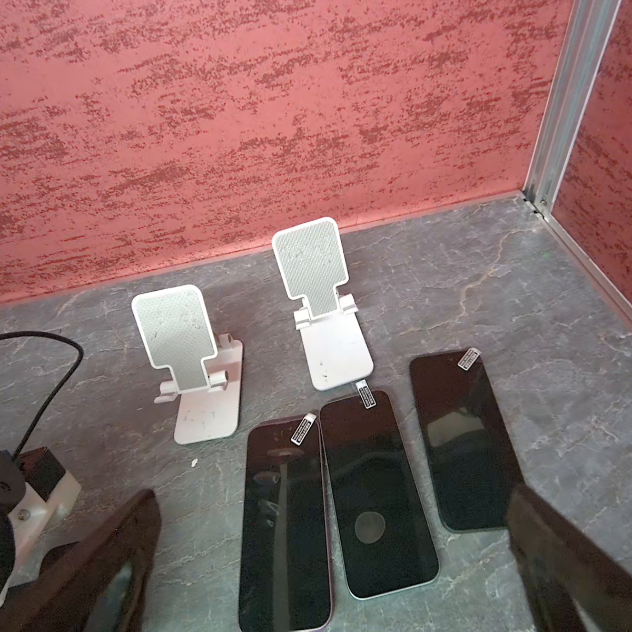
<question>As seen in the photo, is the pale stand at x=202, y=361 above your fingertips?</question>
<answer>Yes.</answer>
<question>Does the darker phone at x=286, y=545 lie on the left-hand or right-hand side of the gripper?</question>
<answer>Left, no doubt.</answer>
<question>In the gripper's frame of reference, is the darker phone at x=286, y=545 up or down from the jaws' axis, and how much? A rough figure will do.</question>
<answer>Shift 19cm down.</answer>
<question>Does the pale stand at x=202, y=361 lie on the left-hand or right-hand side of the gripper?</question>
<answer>Left, no doubt.</answer>
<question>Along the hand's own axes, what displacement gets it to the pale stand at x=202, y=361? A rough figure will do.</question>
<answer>It's 12cm left, 11cm down and 22cm forward in the gripper's frame.</answer>
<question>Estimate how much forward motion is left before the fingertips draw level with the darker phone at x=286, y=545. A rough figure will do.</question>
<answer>Roughly 11cm ahead of the tips.</answer>
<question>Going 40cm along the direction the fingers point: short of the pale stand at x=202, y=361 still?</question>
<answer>No.</answer>
